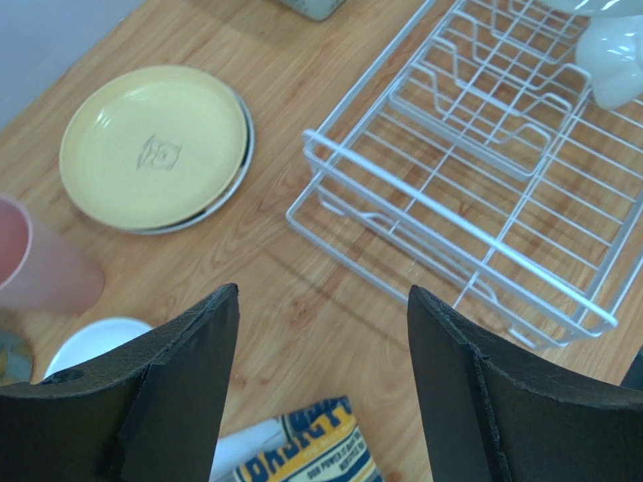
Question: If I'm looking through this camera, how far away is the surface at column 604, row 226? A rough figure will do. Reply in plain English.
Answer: The surface at column 604, row 226 is at a depth of 0.43 metres.

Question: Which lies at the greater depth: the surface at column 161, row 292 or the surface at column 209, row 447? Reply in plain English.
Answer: From the camera's viewpoint, the farther of the surface at column 161, row 292 and the surface at column 209, row 447 is the surface at column 161, row 292.

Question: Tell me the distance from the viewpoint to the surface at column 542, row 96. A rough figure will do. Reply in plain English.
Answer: The range from the camera to the surface at column 542, row 96 is 0.48 metres.

